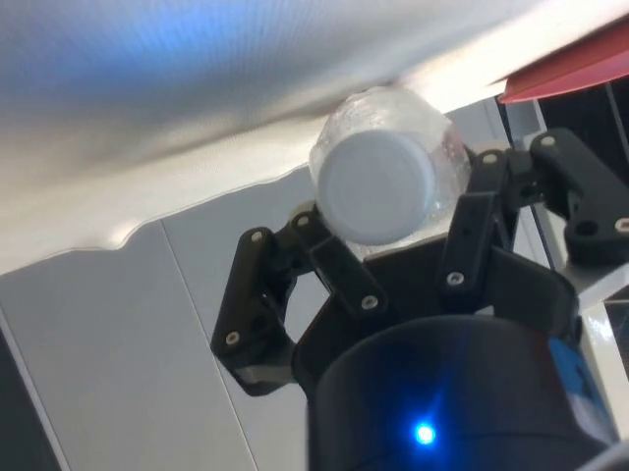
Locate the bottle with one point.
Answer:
(413, 137)

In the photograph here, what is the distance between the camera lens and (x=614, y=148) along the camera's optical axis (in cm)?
211.9

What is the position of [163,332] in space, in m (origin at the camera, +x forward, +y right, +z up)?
(1.228, -0.313, -0.177)

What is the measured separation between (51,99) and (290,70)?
0.199 ft

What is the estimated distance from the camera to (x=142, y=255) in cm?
121.5

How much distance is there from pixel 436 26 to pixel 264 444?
1.219 metres

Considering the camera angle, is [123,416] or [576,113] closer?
[123,416]

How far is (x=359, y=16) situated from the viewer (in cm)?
11.9

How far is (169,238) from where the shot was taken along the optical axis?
1.219 m

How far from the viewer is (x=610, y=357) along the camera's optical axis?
1.461 metres

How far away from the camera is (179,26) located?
0.086 m

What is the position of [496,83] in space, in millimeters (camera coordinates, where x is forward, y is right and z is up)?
(520, 156, 140)

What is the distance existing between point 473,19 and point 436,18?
2.7cm

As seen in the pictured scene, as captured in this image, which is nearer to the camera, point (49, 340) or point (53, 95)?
point (53, 95)

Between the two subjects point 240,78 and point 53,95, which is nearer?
point 53,95

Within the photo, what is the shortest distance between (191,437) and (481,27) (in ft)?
3.933

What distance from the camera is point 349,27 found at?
12.5cm

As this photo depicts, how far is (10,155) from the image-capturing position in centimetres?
13.2
